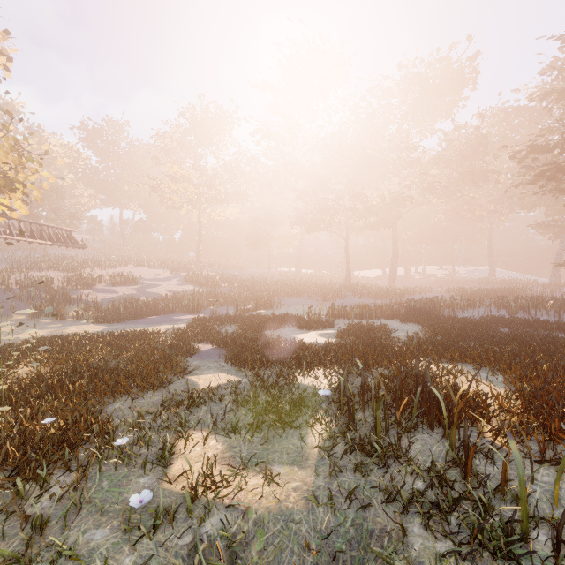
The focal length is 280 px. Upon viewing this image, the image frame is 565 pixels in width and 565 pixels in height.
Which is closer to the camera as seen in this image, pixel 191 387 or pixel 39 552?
pixel 39 552

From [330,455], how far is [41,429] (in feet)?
17.3

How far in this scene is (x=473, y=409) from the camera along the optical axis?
5.69 m

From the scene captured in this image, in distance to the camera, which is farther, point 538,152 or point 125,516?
point 538,152

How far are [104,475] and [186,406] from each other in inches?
82.4

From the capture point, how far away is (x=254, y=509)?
3.58 m

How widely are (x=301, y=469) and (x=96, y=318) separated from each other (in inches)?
766

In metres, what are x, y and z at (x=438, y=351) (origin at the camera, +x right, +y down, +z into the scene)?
(5.58, 2.48, 10.12)

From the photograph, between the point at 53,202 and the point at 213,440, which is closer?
the point at 213,440

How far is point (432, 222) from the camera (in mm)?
64188

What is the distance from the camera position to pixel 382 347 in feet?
35.8

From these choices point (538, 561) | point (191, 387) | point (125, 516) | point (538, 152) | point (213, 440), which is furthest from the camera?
point (538, 152)

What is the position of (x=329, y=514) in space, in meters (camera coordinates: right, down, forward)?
(0.57, 2.82, 3.43)

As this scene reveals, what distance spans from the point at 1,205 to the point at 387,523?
97.3 feet

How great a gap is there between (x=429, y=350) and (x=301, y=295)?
912 inches

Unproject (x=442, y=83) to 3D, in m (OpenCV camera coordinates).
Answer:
(24.67, -30.65, 43.50)

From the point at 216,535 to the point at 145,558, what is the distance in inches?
30.5

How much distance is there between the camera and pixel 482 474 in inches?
156

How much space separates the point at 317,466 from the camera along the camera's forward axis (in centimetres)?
436

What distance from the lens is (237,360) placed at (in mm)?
9281

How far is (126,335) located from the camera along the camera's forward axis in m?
13.6

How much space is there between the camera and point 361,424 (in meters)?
5.59

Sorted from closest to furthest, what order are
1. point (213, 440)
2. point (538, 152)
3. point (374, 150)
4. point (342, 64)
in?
point (213, 440)
point (538, 152)
point (374, 150)
point (342, 64)
